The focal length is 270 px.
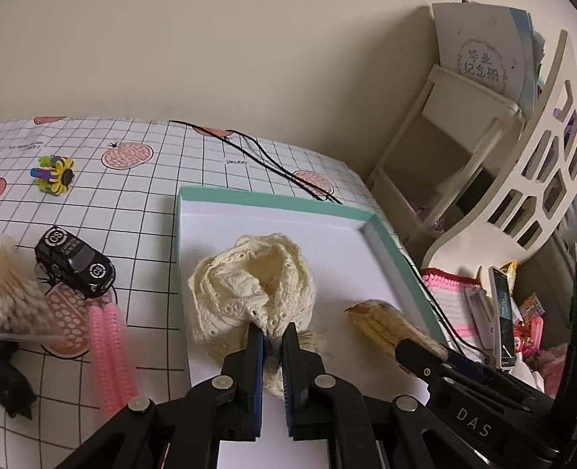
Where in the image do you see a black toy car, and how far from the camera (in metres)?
(74,263), 0.135 metres

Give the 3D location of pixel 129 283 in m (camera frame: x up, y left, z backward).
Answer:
(-0.034, 0.116, -0.168)

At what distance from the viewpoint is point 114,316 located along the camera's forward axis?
0.127 metres

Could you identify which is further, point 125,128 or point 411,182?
point 411,182

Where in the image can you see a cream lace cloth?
(251, 280)

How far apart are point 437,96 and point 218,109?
1.348ft

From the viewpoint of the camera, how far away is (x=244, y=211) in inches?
10.17

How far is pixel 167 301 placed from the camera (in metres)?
0.172

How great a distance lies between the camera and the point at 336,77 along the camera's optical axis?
41.7cm

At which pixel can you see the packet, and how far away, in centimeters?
[378,322], 19.4 centimeters

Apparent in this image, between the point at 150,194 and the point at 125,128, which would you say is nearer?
the point at 150,194

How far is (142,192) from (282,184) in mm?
178

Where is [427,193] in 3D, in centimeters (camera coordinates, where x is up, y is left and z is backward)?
(11.5, -36.4, -63.1)

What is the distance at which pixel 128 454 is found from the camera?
0.038 m

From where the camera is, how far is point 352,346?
202mm

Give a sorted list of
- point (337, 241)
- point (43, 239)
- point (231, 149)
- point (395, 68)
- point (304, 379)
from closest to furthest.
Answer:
1. point (304, 379)
2. point (43, 239)
3. point (337, 241)
4. point (231, 149)
5. point (395, 68)

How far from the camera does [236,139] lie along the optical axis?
399mm

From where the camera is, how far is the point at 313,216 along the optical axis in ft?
0.965

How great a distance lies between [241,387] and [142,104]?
0.465 meters

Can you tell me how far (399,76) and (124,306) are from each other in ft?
1.848

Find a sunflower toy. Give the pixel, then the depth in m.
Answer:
(55, 175), 0.172 m
